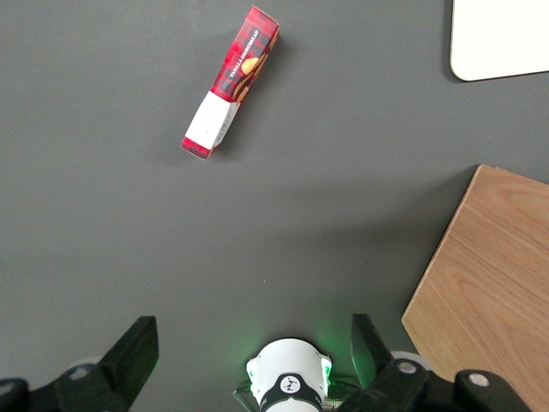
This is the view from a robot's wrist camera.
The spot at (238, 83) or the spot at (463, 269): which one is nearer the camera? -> It looks like the spot at (238, 83) is nearer.
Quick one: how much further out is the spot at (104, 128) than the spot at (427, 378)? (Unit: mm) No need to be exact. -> Around 466 millimetres, I think.
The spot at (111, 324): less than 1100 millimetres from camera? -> yes
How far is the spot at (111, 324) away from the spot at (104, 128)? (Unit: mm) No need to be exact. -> Somewhere around 412 millimetres.
